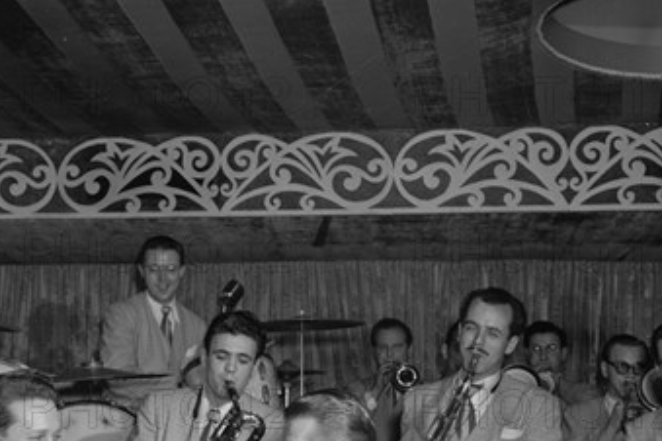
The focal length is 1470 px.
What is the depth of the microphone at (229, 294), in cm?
737.1
